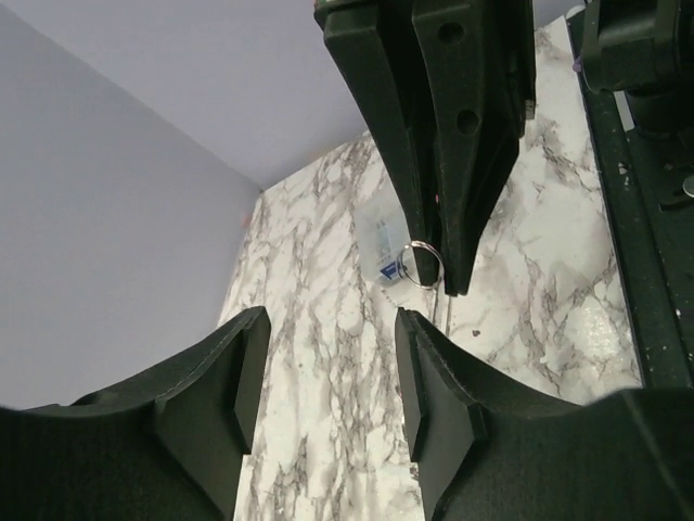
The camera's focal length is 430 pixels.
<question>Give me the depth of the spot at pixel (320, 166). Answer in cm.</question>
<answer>87.7</answer>
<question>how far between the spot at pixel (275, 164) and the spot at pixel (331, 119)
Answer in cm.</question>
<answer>19.5</answer>
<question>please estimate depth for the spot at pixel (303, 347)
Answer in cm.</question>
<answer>63.4</answer>
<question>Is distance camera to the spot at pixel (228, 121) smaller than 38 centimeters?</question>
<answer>no</answer>
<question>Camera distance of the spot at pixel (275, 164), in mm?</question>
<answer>975</answer>
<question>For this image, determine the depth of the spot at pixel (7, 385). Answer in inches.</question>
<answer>23.5</answer>
